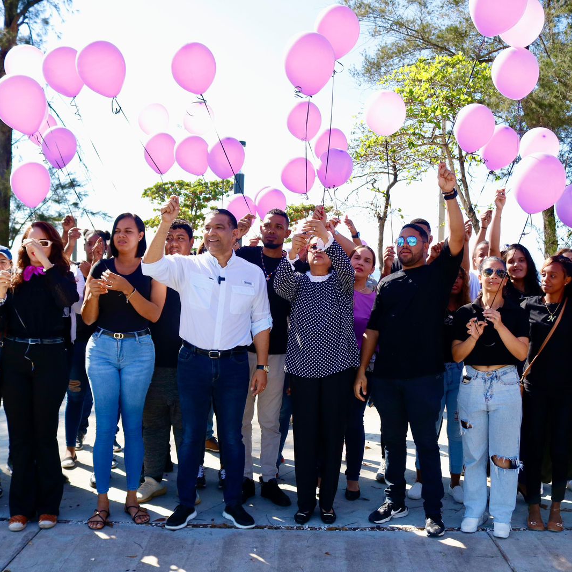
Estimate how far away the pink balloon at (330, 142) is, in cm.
550.8
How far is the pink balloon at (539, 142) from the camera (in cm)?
497.7
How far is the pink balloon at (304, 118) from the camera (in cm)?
529.3
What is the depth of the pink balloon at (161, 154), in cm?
567.6
